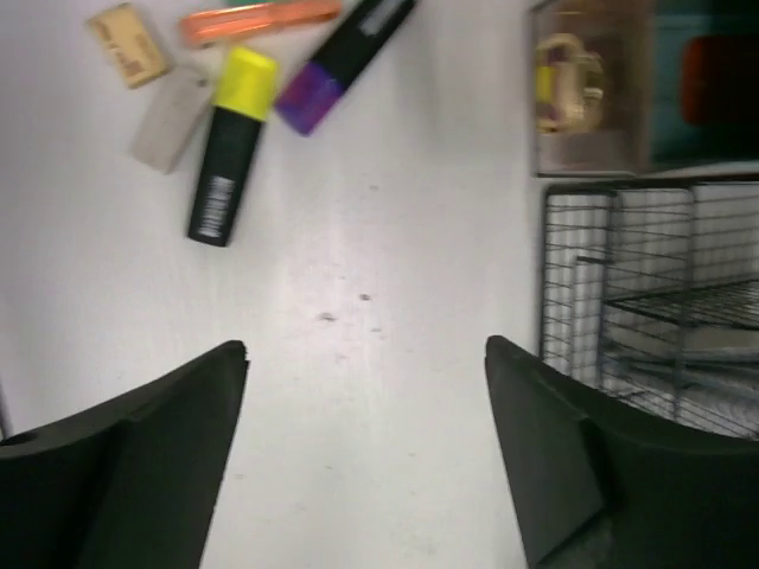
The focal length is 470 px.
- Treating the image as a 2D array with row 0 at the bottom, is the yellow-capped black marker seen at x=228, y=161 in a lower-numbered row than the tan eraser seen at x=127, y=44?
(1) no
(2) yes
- 2
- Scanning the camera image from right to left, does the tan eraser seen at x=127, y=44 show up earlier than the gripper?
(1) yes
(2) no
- 2
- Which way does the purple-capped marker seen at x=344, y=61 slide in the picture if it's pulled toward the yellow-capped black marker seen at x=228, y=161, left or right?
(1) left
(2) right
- 1
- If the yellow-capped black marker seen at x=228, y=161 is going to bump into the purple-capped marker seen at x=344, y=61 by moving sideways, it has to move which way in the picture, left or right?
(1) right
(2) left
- 1
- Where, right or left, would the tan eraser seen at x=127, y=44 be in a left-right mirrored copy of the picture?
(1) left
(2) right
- 2
